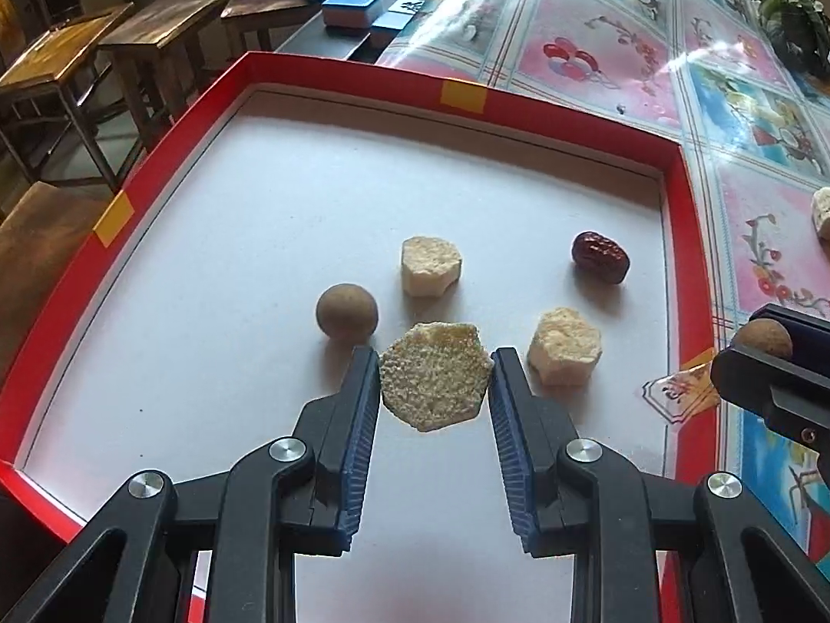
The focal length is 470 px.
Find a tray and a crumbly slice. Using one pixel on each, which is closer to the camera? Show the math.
Tray: at (688, 241), depth ≈ 20.4 cm
Crumbly slice: at (434, 377), depth ≈ 11.3 cm
Comparison: 11.3 < 20.4
Closer: crumbly slice
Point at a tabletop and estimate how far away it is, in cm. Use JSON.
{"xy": [630, 57], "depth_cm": 34.1}
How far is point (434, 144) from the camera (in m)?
0.25
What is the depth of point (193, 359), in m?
0.17
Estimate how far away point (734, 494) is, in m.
0.06
